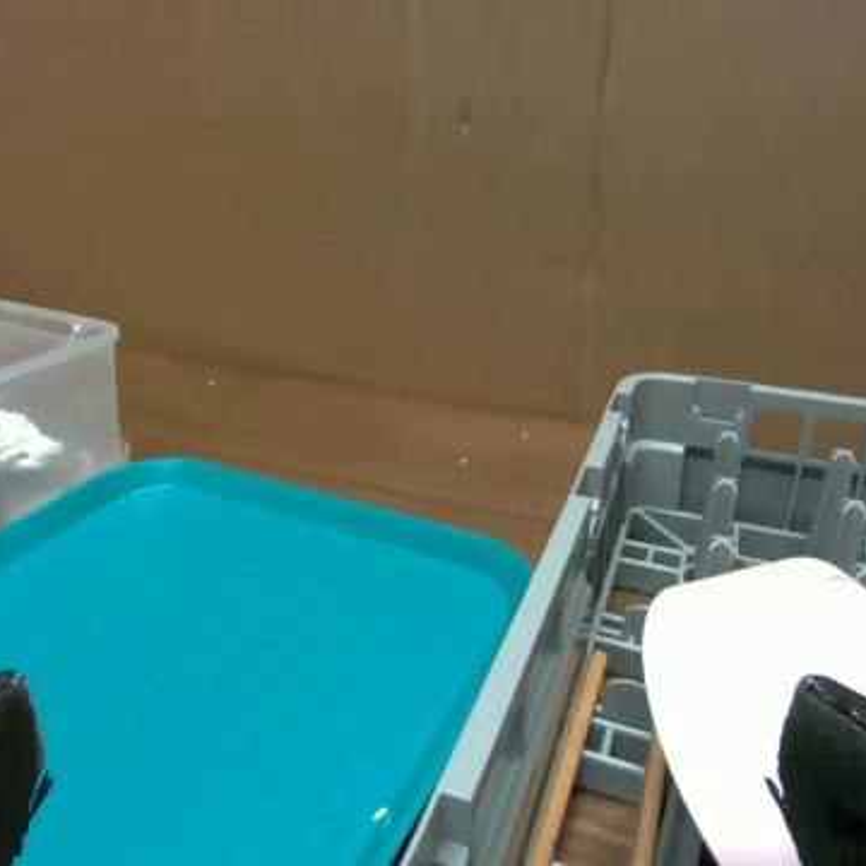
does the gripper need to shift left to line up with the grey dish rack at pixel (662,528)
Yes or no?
no
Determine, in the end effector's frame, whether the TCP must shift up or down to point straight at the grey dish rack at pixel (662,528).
down
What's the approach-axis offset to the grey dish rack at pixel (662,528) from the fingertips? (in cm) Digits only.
31.5
